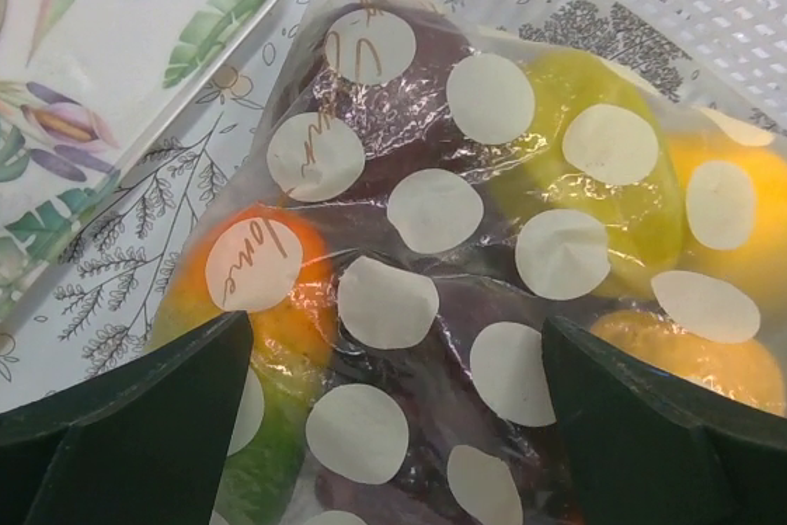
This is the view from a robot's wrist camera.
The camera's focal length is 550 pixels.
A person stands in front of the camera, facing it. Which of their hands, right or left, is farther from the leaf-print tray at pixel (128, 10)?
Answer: Left
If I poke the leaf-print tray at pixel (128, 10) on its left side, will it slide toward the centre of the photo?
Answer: Yes
